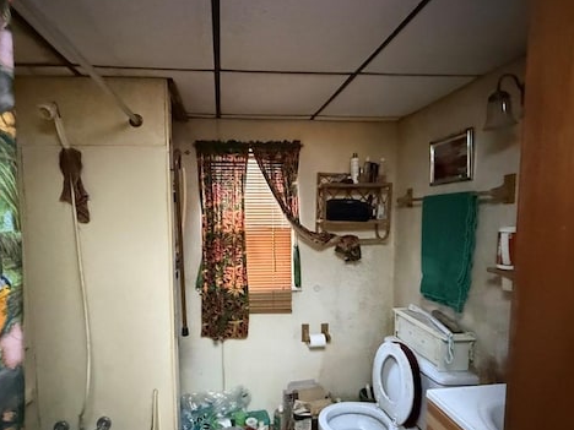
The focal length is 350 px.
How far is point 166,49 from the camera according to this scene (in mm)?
1321

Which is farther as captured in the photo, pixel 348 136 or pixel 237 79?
pixel 348 136

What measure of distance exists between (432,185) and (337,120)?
2.46 ft

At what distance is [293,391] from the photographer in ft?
7.76

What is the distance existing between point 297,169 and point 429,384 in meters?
1.49

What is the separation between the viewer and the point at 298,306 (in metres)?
2.44

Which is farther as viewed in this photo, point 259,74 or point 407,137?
point 407,137

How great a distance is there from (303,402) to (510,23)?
2.27 metres

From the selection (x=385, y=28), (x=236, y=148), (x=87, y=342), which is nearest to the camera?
(x=385, y=28)

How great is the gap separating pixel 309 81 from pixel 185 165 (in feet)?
3.31

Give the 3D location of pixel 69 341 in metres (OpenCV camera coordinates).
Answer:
(-1.03, 0.60, 1.50)

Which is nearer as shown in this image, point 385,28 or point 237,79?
point 385,28

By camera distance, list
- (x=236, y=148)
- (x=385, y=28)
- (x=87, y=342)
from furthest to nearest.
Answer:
(x=236, y=148)
(x=87, y=342)
(x=385, y=28)

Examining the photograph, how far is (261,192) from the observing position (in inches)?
93.9

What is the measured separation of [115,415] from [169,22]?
171 centimetres

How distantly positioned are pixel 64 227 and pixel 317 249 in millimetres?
1579

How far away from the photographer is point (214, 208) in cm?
227

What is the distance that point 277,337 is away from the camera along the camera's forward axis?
2412 mm

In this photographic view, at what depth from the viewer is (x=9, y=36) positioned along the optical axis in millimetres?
635

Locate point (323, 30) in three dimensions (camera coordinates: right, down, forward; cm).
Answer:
(11, -62, 124)

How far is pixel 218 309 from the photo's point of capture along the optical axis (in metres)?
2.27

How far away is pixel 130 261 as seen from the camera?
1547mm

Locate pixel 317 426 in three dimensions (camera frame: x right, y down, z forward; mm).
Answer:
(200, 1459, 2310)
